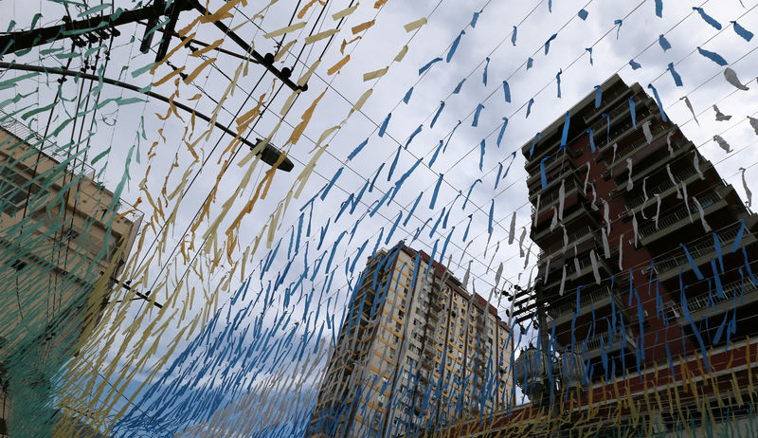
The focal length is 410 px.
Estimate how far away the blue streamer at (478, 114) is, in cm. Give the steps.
Opposite edges: (481, 103), (472, 126)
Actual size ≈ 35.8 cm
Apparent size = √((481 - 472)² + (126 - 103)²) = 25 px
Distance from the camera = focal length · actual size / apparent size = 410 · 35.8 / 25 = 587.1 cm
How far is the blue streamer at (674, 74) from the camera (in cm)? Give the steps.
Opposite edges: (668, 63), (681, 86)
Actual size ≈ 34.1 cm
Apparent size = √((681 - 668)² + (86 - 63)²) = 26 px
Distance from the camera = focal length · actual size / apparent size = 410 · 34.1 / 26 = 537.7 cm
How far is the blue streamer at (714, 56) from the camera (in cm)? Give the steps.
Opposite edges: (697, 47), (727, 65)
Actual size ≈ 42.8 cm
Apparent size = √((727 - 697)² + (65 - 47)²) = 35 px
Distance from the camera = focal length · actual size / apparent size = 410 · 42.8 / 35 = 501.4 cm
